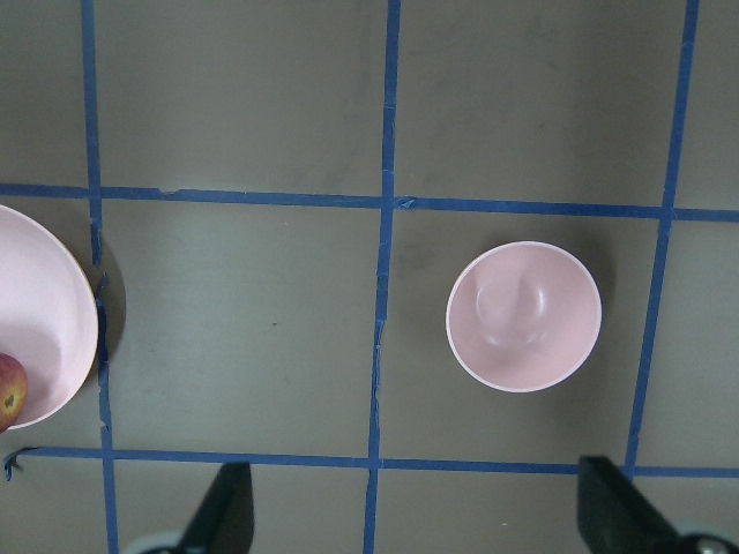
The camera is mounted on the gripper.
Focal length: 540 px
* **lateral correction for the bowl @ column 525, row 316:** right
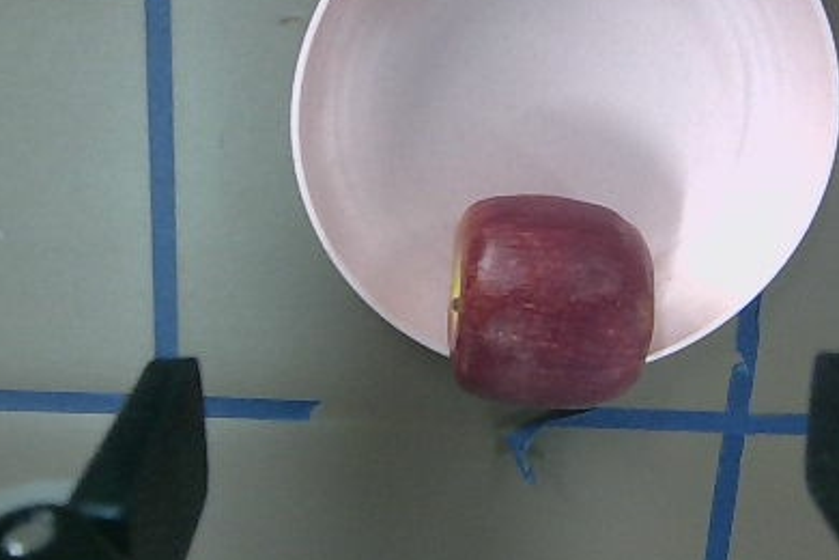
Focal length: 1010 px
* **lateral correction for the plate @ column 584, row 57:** right
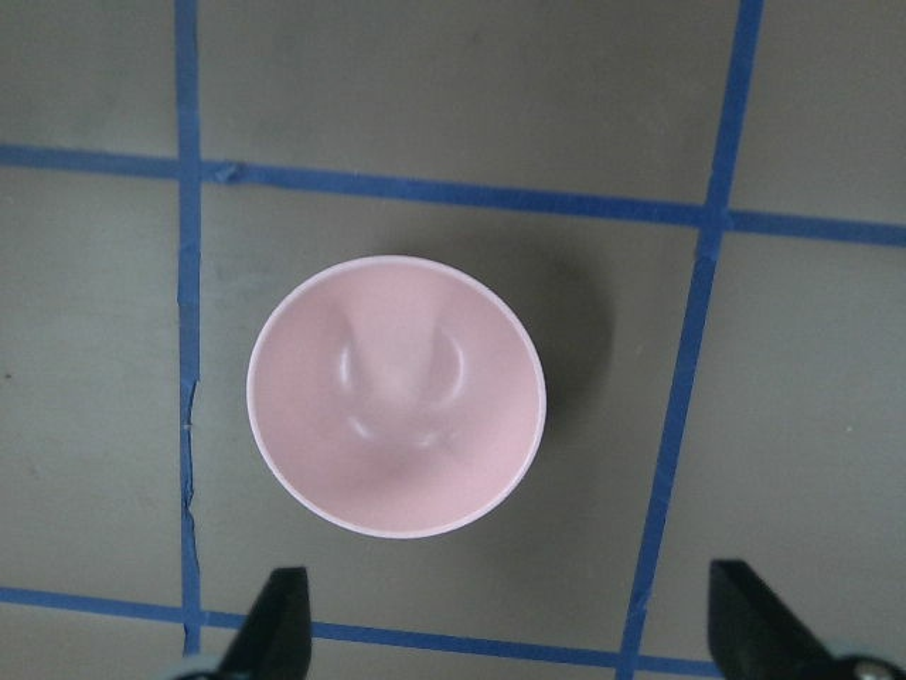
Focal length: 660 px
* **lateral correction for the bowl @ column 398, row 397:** left
